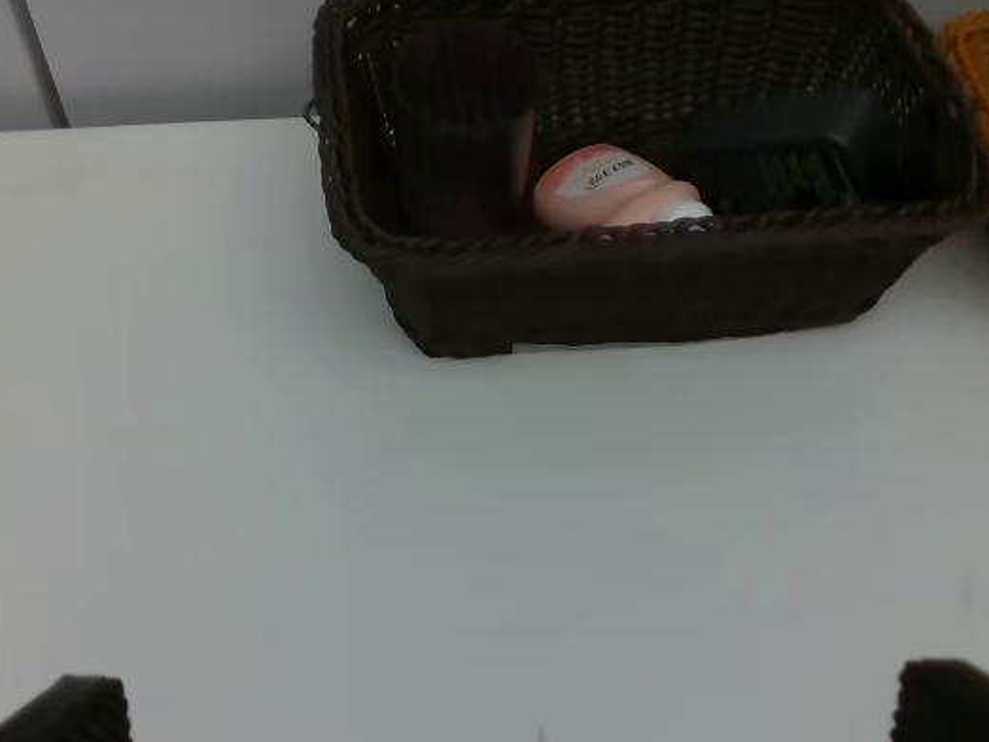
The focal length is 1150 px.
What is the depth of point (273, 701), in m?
0.476
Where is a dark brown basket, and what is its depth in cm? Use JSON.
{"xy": [641, 46], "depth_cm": 61.8}
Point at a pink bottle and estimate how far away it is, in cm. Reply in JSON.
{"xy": [604, 184], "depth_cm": 55.9}
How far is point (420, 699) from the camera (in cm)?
47.7
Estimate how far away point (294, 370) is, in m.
0.571
